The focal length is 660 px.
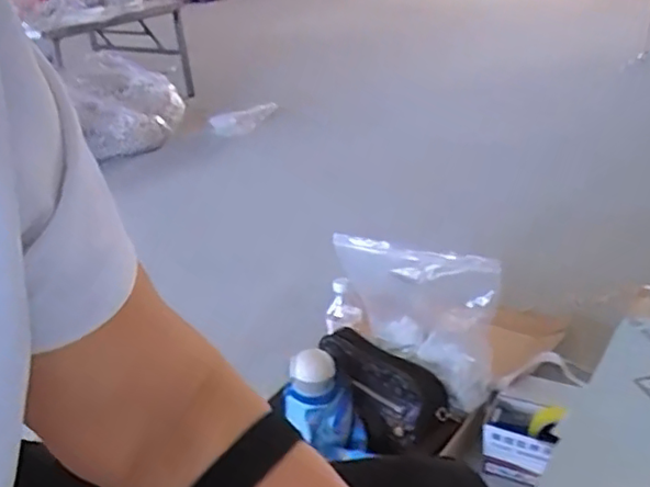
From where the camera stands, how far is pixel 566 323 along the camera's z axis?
1.245m

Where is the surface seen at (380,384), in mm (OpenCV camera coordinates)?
(89, 226, 1052)

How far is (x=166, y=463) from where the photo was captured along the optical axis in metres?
0.293

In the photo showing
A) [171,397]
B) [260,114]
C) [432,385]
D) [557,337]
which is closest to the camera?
[171,397]

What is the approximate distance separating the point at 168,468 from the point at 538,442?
80.8cm

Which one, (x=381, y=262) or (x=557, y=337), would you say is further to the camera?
(x=557, y=337)

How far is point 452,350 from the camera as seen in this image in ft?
3.501

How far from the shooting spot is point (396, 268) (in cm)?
104.5

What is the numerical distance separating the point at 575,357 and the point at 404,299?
389 millimetres

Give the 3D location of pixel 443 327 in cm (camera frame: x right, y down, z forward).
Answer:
(18.9, 13.5, 105.6)

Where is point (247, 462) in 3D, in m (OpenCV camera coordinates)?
(-0.039, 0.111, 0.332)

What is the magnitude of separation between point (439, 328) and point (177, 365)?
80.7 centimetres

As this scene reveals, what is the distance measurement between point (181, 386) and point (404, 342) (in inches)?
34.58

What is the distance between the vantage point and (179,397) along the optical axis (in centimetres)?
29.8

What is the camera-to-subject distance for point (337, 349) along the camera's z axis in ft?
3.675

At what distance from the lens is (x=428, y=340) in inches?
43.33

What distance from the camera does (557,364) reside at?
1.117 m

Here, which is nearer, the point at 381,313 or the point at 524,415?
the point at 524,415

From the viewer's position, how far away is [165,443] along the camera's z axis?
293 mm

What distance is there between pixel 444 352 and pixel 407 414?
0.417 feet

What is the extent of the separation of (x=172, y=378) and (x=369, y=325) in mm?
884

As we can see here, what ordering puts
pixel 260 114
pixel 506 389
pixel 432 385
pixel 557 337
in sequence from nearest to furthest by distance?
pixel 432 385
pixel 506 389
pixel 557 337
pixel 260 114
